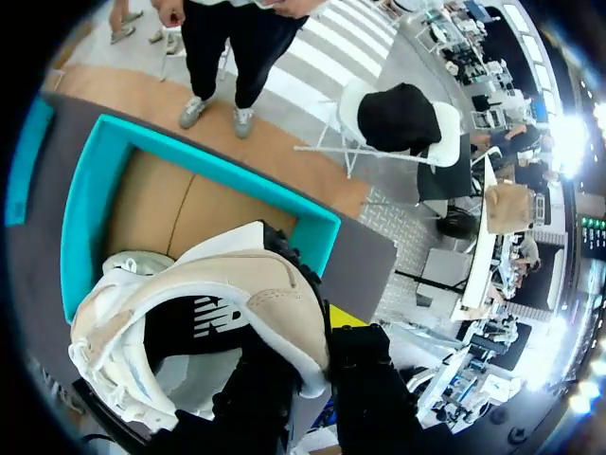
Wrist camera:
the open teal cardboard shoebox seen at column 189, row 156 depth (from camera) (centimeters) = 18.5
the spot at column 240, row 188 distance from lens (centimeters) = 29.1
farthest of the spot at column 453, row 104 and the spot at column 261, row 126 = spot at column 453, row 104
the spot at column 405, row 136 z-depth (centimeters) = 73.0
